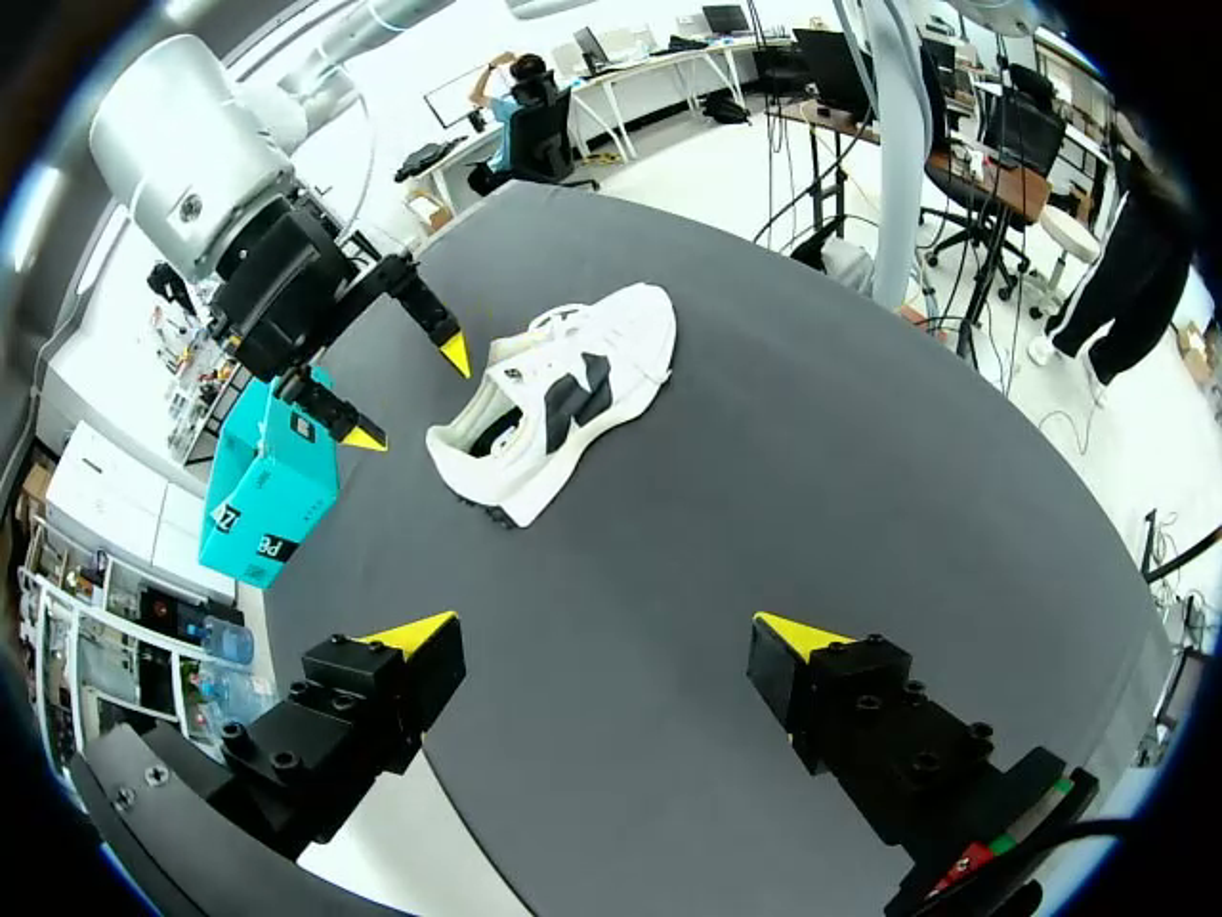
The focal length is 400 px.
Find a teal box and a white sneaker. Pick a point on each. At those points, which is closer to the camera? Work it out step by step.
Teal box: at (273, 482), depth ≈ 43.5 cm
White sneaker: at (587, 367), depth ≈ 34.5 cm
Depths: 34.5 < 43.5
Answer: white sneaker
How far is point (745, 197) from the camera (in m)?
1.755
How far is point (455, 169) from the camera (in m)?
2.159
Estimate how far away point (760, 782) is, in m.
0.212
